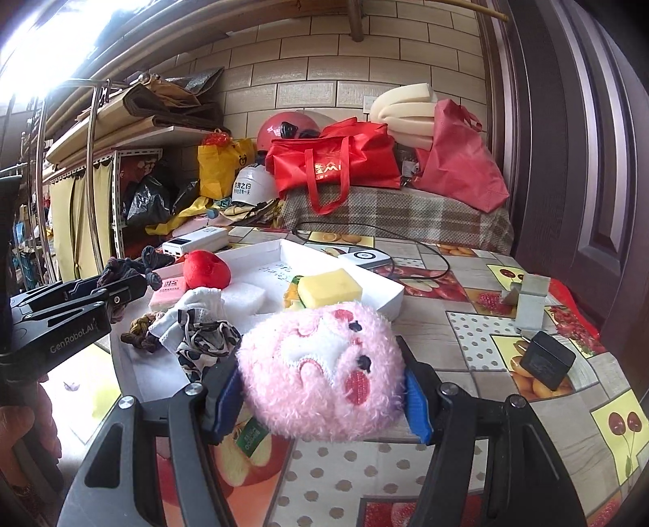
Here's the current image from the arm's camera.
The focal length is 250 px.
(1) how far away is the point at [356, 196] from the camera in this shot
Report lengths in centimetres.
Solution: 69.2 cm
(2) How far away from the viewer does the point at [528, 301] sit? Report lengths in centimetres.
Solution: 26.4 cm
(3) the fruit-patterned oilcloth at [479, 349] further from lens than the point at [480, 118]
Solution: no
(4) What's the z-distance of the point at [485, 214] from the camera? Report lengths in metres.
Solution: 0.578 m
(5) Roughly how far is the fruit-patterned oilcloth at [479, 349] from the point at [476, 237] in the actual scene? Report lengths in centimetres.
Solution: 48.6 cm
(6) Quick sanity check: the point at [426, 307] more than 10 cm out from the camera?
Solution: yes
